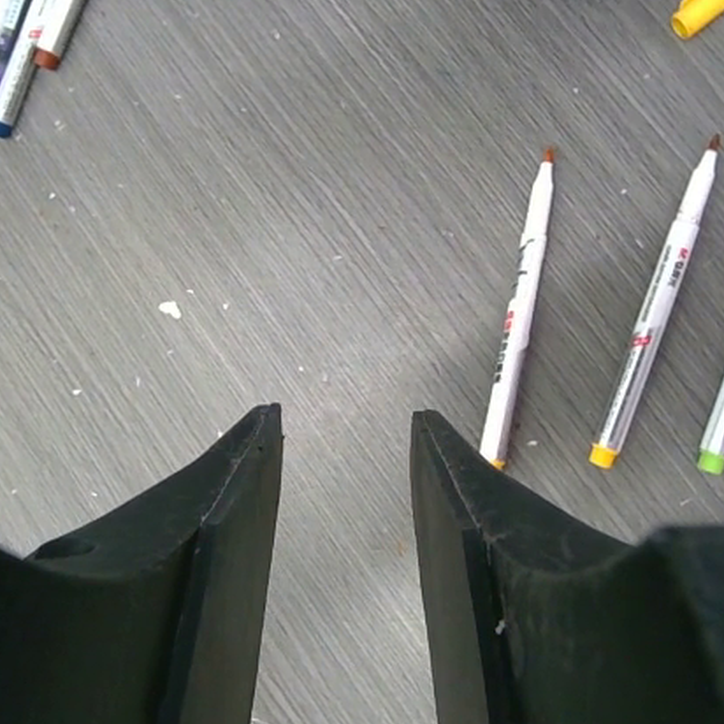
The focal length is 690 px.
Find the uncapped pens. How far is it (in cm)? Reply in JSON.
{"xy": [658, 315], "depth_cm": 26.4}
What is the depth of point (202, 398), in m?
0.315
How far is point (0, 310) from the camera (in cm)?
33.7
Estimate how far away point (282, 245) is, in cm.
30.5
